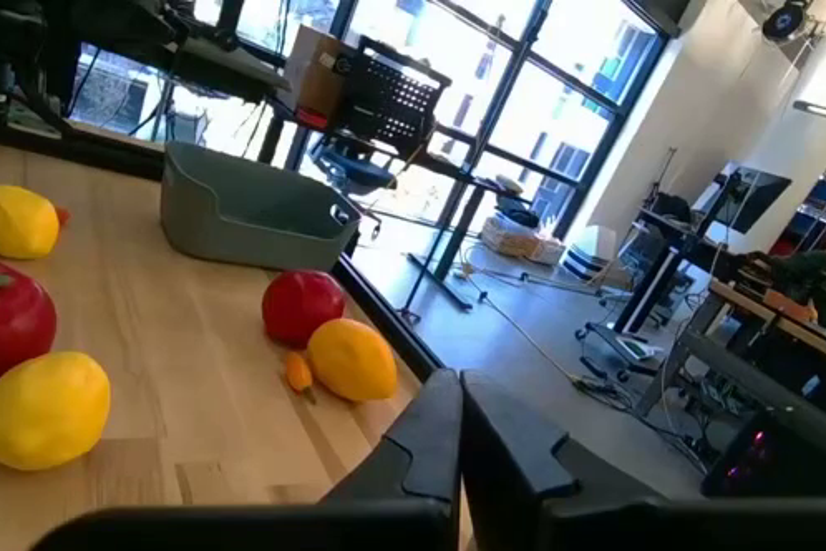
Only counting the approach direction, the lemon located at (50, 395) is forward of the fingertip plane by 4.6 inches.
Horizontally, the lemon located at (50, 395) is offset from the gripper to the left.
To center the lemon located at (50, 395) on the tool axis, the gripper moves 7.0 inches left and 2.8 inches down.
